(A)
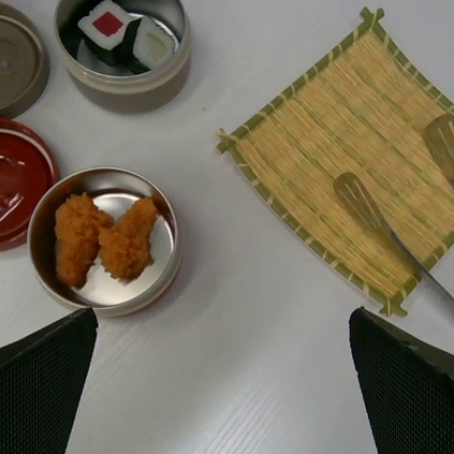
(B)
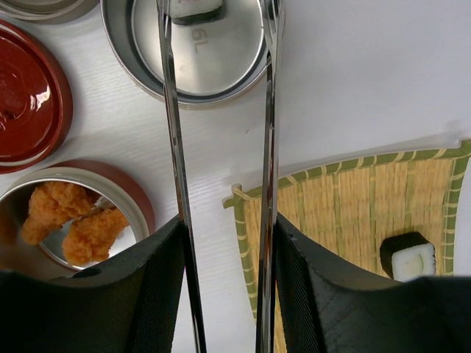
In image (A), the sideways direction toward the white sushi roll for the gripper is left.
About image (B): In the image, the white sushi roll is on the right.
